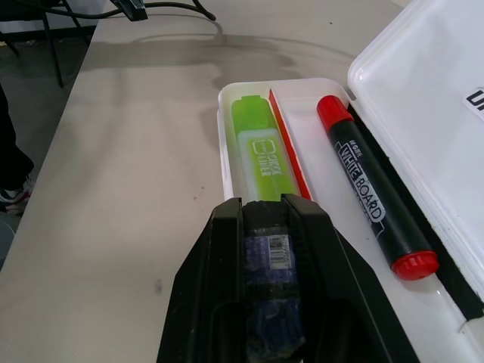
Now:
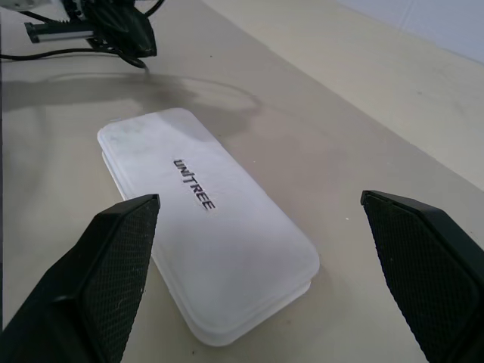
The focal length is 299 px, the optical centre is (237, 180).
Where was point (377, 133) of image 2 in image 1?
out of view
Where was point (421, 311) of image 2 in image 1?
on the gripper
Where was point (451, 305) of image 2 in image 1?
on the gripper
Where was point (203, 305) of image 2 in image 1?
out of view
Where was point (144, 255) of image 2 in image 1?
on the gripper
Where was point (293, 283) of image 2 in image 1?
out of view
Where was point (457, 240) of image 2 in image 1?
on the gripper
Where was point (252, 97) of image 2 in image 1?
hidden
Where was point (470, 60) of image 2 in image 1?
out of view
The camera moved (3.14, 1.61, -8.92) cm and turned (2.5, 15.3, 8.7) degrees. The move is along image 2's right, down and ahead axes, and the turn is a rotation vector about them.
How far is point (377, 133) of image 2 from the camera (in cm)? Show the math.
Same point in image 1: out of view, so can't triangulate
Estimated depth ≈ 31.1 cm
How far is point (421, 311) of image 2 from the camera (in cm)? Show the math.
Same point in image 1: it moves with the camera, so can't triangulate
Estimated depth ≈ 7.0 cm
